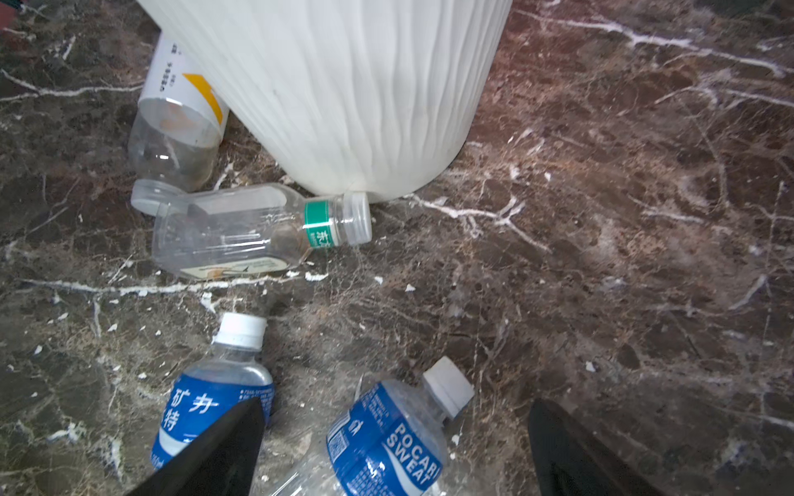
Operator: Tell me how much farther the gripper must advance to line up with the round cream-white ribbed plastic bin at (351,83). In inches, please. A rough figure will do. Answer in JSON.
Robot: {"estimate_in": 4}
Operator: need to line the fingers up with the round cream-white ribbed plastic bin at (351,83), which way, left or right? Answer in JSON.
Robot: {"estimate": "left"}
